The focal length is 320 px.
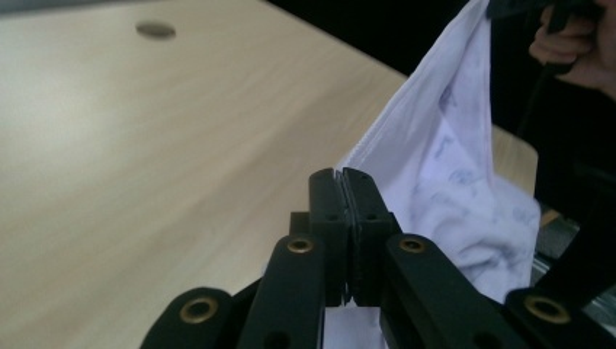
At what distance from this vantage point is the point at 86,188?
0.235 meters

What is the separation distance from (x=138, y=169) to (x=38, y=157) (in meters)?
0.072

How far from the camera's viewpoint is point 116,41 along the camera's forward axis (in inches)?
14.90

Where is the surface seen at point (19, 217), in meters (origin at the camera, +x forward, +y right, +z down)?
(0.209, -0.192, 0.029)

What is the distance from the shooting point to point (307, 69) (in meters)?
0.453

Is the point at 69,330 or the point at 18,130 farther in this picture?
the point at 18,130

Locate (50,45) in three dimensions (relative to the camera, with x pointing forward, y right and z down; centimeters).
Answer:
(34.0, -28.0, -14.0)

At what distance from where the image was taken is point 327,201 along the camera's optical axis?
0.297 feet

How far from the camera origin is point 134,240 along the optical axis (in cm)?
21.8

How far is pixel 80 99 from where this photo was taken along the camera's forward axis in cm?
29.6

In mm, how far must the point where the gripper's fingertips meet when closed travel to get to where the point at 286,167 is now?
195

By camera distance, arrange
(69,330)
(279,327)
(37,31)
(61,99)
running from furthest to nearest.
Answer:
(37,31)
(61,99)
(69,330)
(279,327)

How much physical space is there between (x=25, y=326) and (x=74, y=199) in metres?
0.087

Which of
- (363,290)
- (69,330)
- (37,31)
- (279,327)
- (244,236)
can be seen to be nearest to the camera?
(279,327)

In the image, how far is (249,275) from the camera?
0.728 ft

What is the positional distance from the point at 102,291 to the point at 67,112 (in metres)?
0.180

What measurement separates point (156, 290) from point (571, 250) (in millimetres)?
548

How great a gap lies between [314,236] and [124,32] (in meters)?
0.443

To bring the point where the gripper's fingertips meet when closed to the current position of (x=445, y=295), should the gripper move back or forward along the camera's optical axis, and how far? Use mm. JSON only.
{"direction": "back", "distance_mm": 58}

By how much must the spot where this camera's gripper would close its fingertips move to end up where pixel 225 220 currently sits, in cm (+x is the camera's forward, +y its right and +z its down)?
(13.5, -7.4, 3.0)

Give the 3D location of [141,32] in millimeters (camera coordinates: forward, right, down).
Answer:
(407, -215, -184)

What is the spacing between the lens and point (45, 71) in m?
0.310

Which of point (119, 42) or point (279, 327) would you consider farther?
point (119, 42)

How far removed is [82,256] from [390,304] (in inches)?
8.29

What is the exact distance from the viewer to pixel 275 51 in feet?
1.525

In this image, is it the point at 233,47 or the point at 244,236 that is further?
the point at 233,47

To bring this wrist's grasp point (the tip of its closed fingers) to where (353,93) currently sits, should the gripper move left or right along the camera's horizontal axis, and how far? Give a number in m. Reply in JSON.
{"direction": "right", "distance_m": 0.055}
